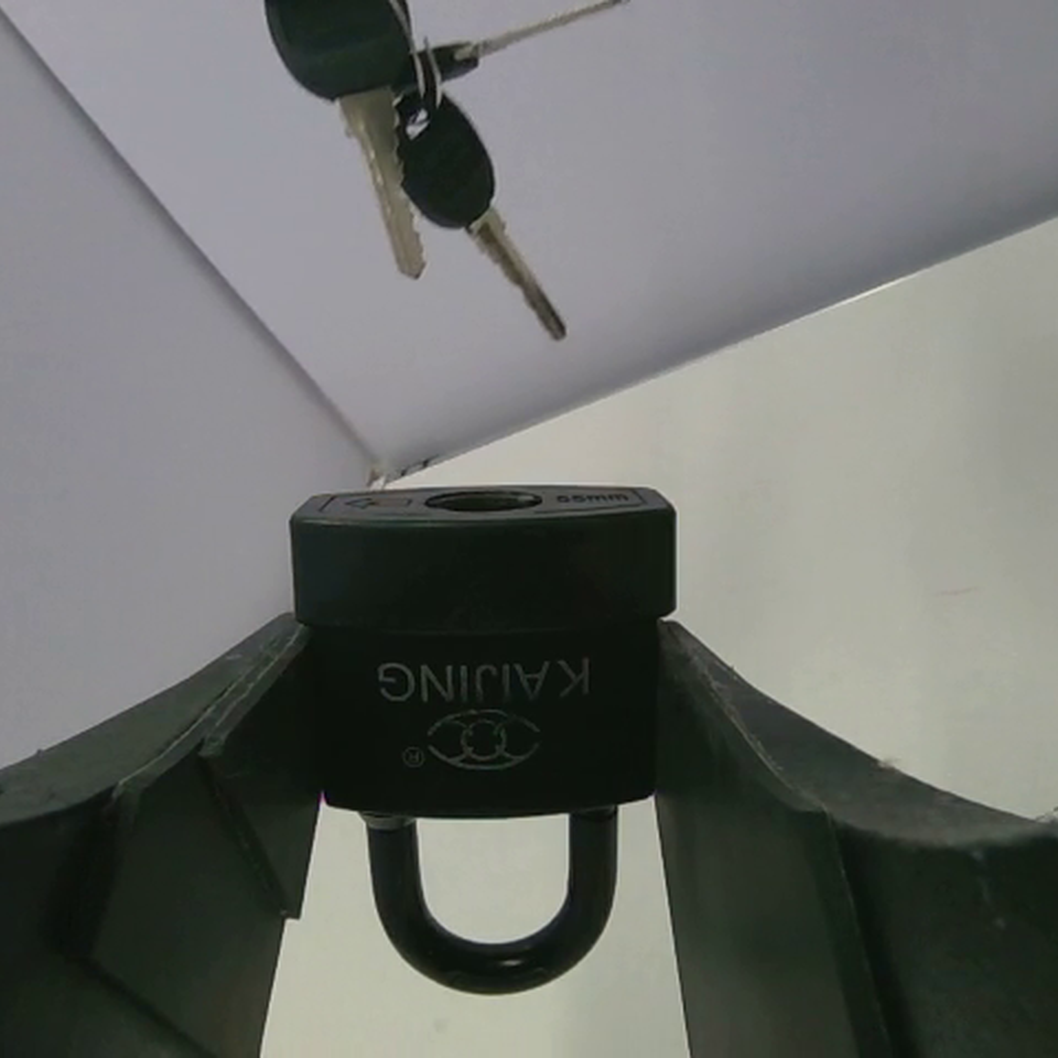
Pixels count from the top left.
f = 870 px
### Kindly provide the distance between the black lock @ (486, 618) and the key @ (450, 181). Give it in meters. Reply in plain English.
The black lock @ (486, 618) and the key @ (450, 181) are 0.109m apart.

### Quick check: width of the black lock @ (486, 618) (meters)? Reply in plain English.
The black lock @ (486, 618) is approximately 0.049m in width.

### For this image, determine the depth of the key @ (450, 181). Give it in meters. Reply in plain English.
Relative to the camera, the key @ (450, 181) sits at a depth of 0.183m.

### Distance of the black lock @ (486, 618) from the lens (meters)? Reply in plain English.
The black lock @ (486, 618) appears at a camera distance of 0.118m.

